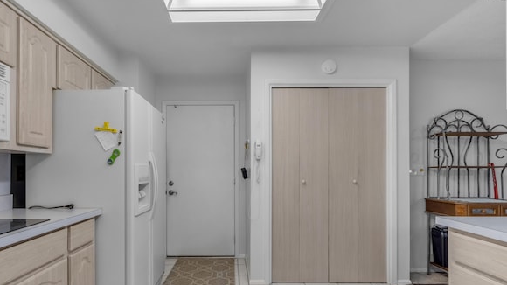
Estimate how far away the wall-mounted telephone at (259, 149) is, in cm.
302.3
